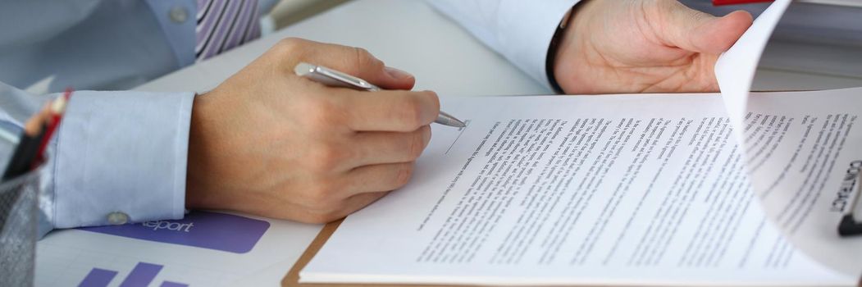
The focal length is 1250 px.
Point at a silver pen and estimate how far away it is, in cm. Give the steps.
Location: (355, 84)
Edge pixels: (297, 65), (466, 125)
Size in the image = √((466 − 297)² + (125 − 65)²) = 179 px
Real size ≈ 12.0 cm
Depth = focal length × real size ÷ size in the image = 1250 × 12.0 ÷ 179 = 83.8 cm
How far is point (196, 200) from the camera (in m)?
0.87
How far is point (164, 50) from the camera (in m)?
1.17
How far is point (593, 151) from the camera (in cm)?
87.2
